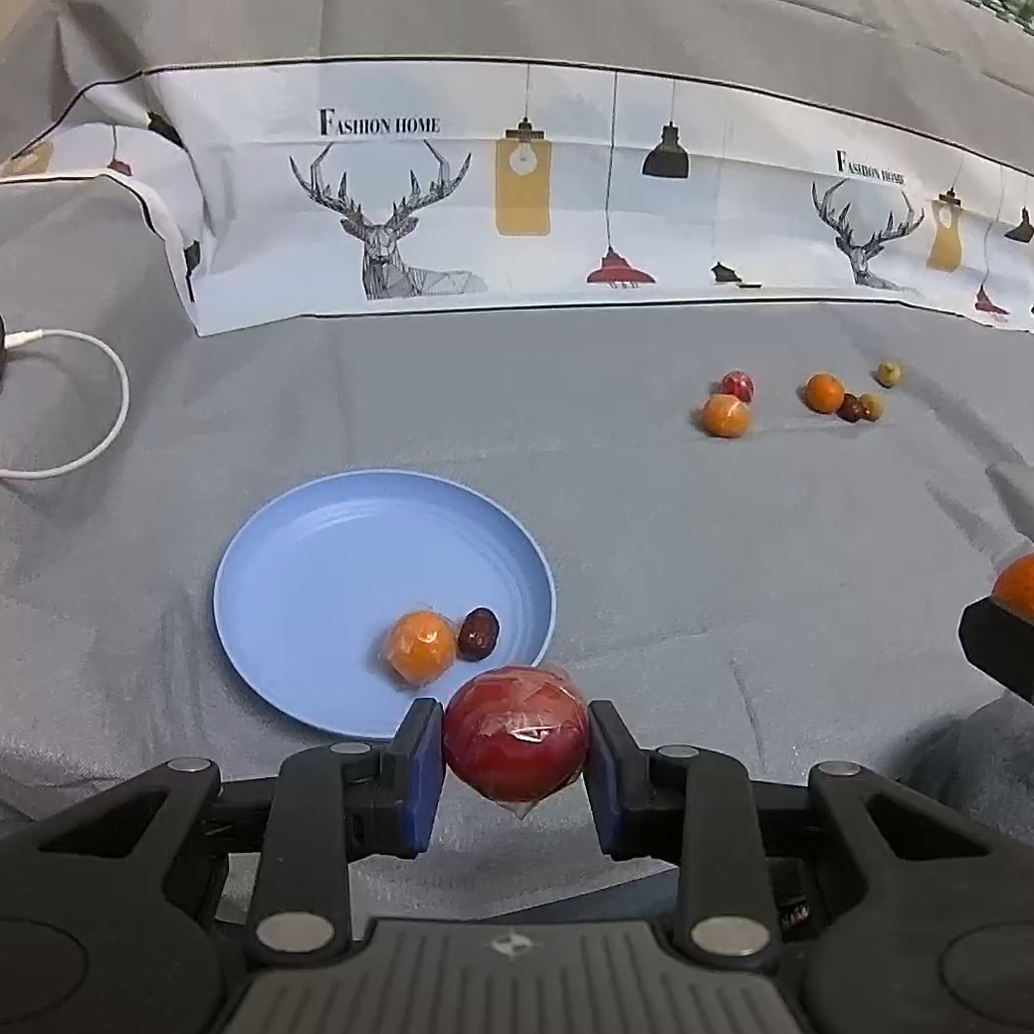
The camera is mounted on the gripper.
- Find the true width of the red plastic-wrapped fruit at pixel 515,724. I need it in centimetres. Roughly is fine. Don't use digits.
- Three centimetres
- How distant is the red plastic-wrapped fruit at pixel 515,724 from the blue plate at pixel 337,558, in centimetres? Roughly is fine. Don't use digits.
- Thirty-five centimetres
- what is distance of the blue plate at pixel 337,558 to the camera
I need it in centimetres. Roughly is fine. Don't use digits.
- Forty-six centimetres
